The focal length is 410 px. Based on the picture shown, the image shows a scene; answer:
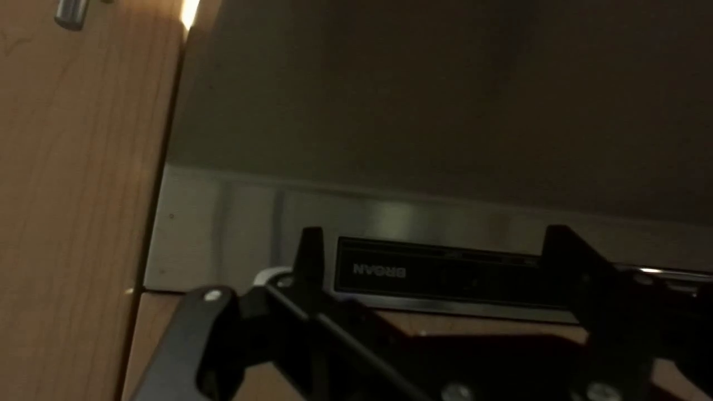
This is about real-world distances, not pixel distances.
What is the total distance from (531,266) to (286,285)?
0.573ft

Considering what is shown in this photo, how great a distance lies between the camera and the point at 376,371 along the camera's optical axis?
0.254ft

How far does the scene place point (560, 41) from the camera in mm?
145

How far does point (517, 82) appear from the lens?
0.530 feet

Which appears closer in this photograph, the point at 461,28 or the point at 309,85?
the point at 461,28

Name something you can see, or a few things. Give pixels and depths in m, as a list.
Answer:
- panel (384, 271): 0.226 m

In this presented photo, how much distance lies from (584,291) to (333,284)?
0.124 metres

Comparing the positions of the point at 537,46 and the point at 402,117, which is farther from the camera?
the point at 402,117

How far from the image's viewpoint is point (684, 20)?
0.136 metres

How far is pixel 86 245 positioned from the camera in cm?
20.9

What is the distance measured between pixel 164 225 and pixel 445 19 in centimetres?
16.8

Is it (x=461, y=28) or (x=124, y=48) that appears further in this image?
(x=124, y=48)

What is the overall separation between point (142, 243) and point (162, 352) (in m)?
0.145

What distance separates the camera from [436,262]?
0.231 meters

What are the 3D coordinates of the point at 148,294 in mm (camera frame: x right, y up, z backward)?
(-108, -48, -209)

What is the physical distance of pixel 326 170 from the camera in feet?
0.725

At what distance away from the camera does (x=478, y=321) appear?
0.751ft

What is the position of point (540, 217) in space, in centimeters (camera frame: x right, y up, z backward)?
(10.8, -1.0, -24.5)
